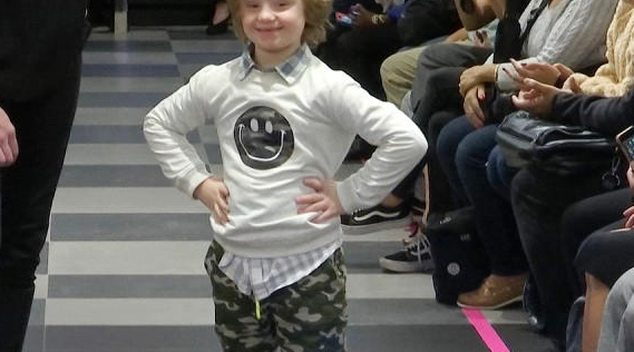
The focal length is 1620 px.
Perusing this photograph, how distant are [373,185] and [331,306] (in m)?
0.24

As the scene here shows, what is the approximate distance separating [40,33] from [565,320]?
1.83 meters

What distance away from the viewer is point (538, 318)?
4.72 meters

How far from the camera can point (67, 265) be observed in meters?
5.54

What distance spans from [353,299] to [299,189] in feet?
7.15

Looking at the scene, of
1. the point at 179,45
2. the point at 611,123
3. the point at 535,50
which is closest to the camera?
the point at 611,123

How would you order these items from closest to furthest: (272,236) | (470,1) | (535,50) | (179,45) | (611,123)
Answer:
(272,236)
(611,123)
(535,50)
(470,1)
(179,45)

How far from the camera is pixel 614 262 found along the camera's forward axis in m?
3.71

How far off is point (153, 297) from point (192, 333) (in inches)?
16.8

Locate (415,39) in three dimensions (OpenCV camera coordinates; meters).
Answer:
(0.39, -0.55, 6.55)

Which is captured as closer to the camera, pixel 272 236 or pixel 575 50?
pixel 272 236

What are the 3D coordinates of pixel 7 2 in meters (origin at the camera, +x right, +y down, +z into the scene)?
(-0.62, -0.35, 3.21)

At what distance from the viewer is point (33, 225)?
3.45m

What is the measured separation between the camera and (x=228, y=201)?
10.2 feet

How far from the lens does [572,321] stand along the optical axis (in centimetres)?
396

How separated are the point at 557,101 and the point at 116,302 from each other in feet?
5.06

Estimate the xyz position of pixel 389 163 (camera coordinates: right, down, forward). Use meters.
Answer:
(0.13, -0.02, 3.03)

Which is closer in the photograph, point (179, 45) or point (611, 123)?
point (611, 123)

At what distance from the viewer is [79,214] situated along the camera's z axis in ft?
20.6

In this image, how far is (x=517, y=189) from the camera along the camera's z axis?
14.7 feet

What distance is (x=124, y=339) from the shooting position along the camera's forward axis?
469 cm

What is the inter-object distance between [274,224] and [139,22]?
30.2 ft

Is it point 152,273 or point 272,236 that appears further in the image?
point 152,273
